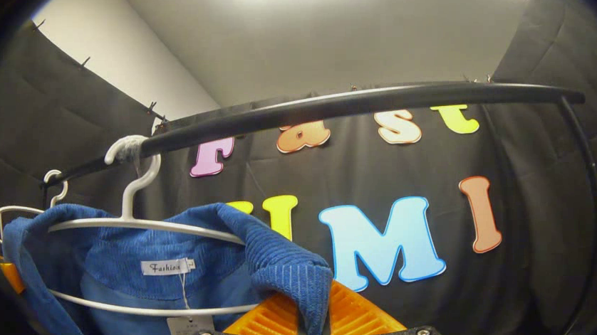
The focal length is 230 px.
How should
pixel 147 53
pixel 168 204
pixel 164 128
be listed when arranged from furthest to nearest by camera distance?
1. pixel 147 53
2. pixel 164 128
3. pixel 168 204

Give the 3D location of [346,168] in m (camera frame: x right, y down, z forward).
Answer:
(0.168, 0.003, 0.785)

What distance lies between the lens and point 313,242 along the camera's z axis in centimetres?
65.9

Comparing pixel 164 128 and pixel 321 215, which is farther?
pixel 164 128

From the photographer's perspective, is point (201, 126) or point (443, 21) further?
point (443, 21)

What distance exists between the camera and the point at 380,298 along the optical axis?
50.7cm

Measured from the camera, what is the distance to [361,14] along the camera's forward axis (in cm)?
149.5

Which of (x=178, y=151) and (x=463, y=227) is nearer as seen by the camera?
(x=463, y=227)

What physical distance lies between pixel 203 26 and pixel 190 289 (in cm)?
222.6

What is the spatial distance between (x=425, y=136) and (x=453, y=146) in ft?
0.395

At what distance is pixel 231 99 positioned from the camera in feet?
8.726

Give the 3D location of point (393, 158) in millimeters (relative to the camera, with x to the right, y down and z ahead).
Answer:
(336, -36, 758)

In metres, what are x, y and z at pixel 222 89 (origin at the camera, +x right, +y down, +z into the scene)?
(-0.905, -1.047, 2.454)

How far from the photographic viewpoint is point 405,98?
128 mm

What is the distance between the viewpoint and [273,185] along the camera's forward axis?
0.821 metres

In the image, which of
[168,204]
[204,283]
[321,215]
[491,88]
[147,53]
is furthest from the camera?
[147,53]

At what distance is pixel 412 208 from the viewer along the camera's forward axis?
2.052 feet

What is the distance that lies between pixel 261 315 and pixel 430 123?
971mm

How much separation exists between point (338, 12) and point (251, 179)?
1747mm

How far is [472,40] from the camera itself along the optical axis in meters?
1.465

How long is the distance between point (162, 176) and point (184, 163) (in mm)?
132

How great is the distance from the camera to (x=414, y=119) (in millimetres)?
851

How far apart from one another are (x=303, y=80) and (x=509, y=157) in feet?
7.317
